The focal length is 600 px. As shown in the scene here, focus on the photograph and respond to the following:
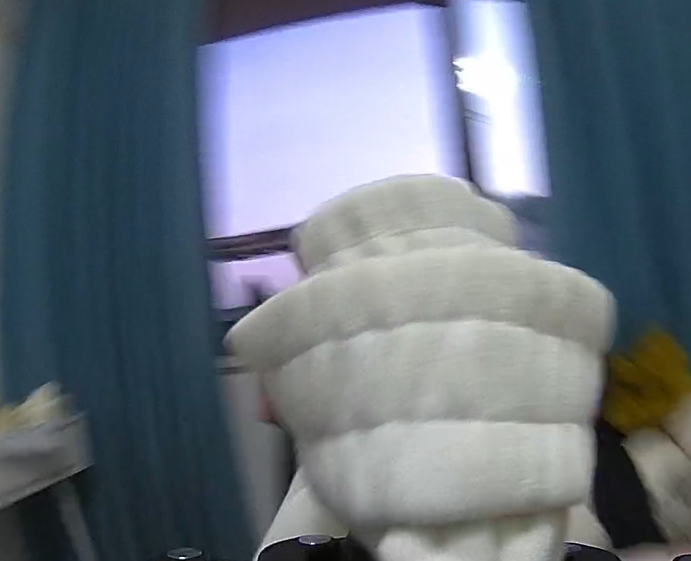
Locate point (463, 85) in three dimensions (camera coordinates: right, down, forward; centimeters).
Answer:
(36.5, -65.3, 187.7)

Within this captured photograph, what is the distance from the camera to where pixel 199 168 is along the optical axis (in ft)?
6.08

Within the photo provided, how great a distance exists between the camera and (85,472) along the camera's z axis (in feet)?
5.92

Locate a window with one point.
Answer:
(349, 140)

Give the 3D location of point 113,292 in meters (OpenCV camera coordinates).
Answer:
(-0.744, 0.018, 1.822)

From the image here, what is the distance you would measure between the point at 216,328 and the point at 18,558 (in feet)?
3.79

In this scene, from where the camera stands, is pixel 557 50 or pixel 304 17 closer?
pixel 557 50

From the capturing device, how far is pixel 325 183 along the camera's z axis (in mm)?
1963

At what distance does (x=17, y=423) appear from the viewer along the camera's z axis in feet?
5.20

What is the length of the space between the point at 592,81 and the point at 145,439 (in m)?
1.70

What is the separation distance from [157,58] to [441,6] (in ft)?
3.15

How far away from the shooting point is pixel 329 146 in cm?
196.5

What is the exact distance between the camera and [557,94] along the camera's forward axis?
5.043 feet

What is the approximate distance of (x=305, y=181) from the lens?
1.98 meters

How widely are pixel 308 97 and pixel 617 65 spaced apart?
3.292 ft

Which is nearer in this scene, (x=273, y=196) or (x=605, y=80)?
(x=605, y=80)

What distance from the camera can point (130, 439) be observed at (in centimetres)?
177.6
